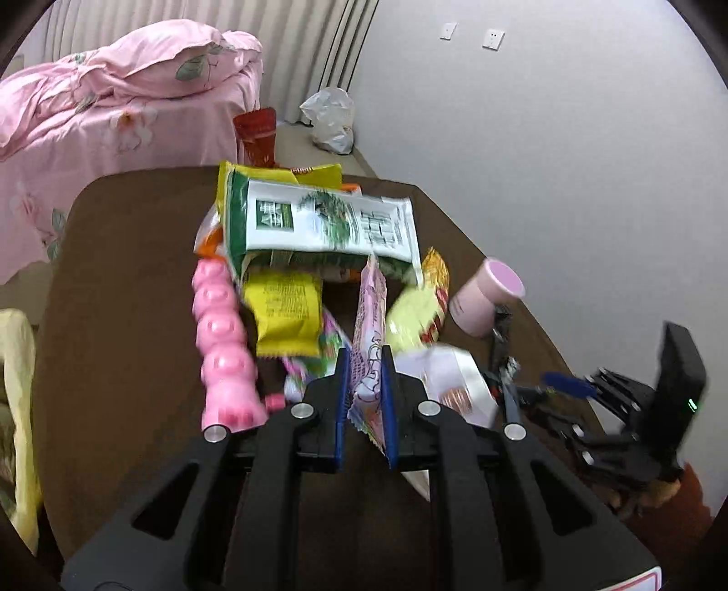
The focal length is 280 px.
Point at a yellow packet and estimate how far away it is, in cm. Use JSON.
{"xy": [285, 313], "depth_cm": 17.0}
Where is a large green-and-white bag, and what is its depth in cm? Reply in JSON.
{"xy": [318, 223], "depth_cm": 19.6}
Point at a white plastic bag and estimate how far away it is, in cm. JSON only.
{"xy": [329, 118], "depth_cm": 149.3}
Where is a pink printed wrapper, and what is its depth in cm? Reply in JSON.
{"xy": [371, 318], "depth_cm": 13.3}
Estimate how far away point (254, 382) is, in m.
0.144
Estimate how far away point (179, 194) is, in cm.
25.3
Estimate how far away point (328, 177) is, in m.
0.240
